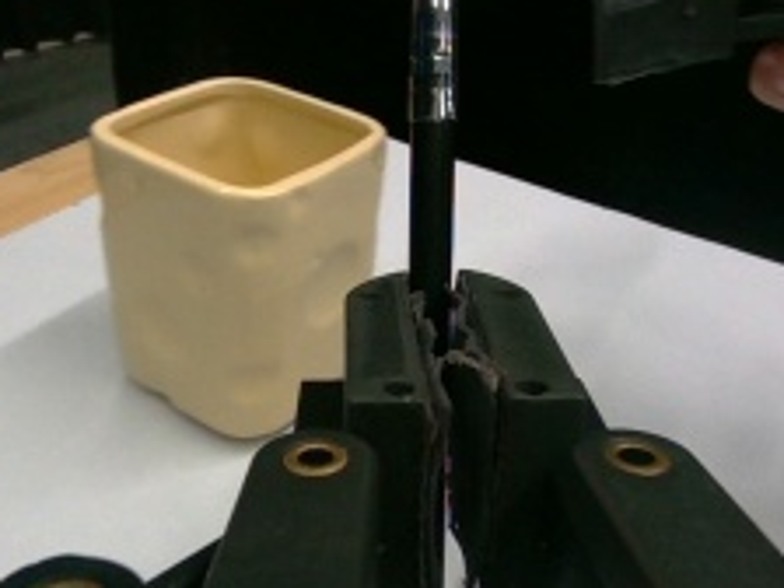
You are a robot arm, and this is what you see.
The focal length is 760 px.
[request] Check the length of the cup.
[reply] 14 centimetres
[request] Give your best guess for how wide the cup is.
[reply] 10 centimetres
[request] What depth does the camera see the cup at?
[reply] 32 centimetres
